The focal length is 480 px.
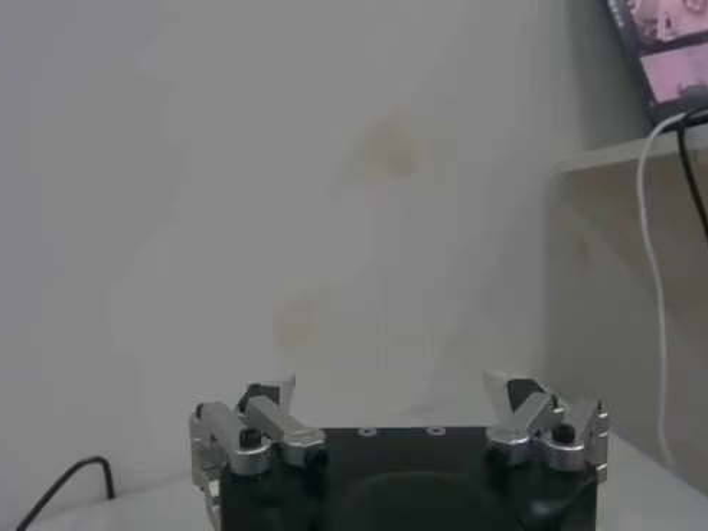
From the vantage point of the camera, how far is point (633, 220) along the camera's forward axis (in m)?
0.623

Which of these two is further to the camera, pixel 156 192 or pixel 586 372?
pixel 586 372

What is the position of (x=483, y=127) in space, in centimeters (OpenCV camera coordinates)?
(16.4, -17.3, 59.7)

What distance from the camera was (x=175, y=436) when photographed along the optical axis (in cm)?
55.6

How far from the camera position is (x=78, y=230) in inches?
21.24

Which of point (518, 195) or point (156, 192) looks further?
point (518, 195)

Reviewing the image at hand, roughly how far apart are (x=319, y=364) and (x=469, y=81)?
15.58 inches

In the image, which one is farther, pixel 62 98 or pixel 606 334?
pixel 606 334

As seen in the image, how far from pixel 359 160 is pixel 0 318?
1.463 ft

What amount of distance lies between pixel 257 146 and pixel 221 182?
0.193 ft

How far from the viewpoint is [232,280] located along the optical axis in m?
0.557

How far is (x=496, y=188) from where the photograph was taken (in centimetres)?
60.2

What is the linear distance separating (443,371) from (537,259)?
0.191m

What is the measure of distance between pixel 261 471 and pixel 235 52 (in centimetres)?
51.5

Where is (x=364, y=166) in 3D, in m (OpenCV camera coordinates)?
(0.013, -0.118, 0.575)

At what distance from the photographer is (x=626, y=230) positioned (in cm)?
62.5

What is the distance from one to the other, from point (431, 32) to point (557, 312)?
39.0 cm

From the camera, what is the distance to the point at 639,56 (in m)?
0.537

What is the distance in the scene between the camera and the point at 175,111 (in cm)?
54.0

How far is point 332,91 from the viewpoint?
0.565m

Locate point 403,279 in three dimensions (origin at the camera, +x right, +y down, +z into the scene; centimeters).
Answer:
(6.1, 1.7, 58.8)
